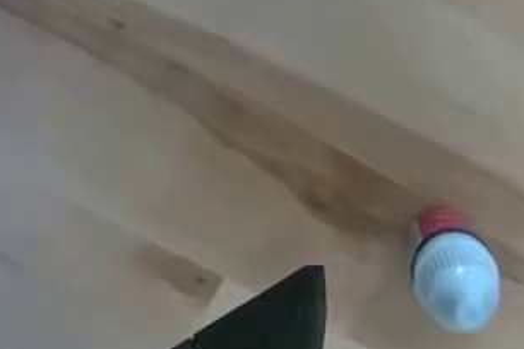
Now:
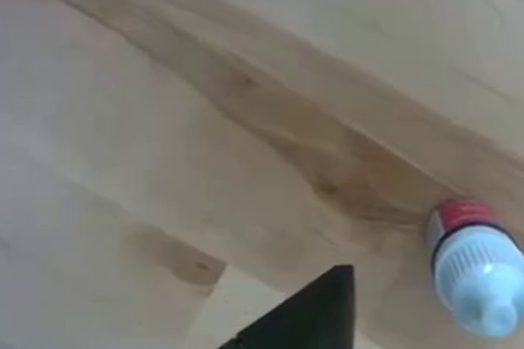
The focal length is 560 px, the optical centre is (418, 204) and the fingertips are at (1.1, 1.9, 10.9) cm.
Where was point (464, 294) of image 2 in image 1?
[439, 294]
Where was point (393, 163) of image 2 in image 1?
[373, 178]
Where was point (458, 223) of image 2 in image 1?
[434, 230]
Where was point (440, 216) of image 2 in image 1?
[418, 225]
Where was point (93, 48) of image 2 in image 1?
[92, 83]
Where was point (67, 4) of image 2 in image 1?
[68, 42]
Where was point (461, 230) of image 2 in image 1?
[437, 236]
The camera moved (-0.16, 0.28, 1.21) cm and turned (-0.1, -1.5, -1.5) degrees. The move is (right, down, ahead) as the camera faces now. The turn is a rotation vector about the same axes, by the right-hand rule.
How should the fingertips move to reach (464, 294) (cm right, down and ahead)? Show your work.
Same point in image 1: (439, 294)
Lens distortion: small
Corrected for the turn = (439, 294) rotated by (0.1, 1.5, 1.5) degrees = (451, 294)
Parallax in x = 451 − 464 = -13 px
Pixels from centre = 451 − 418 = 33 px
Depth = (focal length × move right − pixels from centre × move ahead) / parallax = (560 × (-0.16) − 33 × 1.21) / (-13) = (-89.6 − 39.93) / (-13) = -129.53 / (-13) = 10.0 cm
Right of the camera = (x − centre x) × depth / focal length = (464 − 418) × 10.0 / 560 = 0.8 cm
Down from the camera = (y − centre y) × depth / focal length = (294 − 204) × 10.0 / 560 = 1.6 cm
From the fingertips = (right, down, depth) − fingertips = (0.8, 1.6, 10.0) − (1.1, 1.9, 10.9) = (-0.3, -0.3, -0.9) cm
If I closed now, would that point be between the fingertips? yes
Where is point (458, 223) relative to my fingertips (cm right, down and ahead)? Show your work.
Same point in image 1: (434, 230)
Lens distortion: small
Corrected for the turn = (434, 230) rotated by (0.1, 1.5, 1.5) degrees = (448, 230)
Parallax in x = 448 − 458 = -10 px
Pixels from centre = 448 − 418 = 30 px
Depth = (focal length × move right − pixels from centre × move ahead) / parallax = (560 × (-0.16) − 30 × 1.21) / (-10) = (-89.6 − 36.3) / (-10) = -125.9 / (-10) = 12.6 cm
Right of the camera = (x − centre x) × depth / focal length = (458 − 418) × 12.6 / 560 = 0.9 cm
Down from the camera = (y − centre y) × depth / focal length = (223 − 204) × 12.6 / 560 = 0.4 cm
From the fingertips = (right, down, depth) − fingertips = (0.9, 0.4, 12.6) − (1.1, 1.9, 10.9) = (-0.2, -1.5, 1.7) cm
If I closed now, would that point be between the fingertips? no
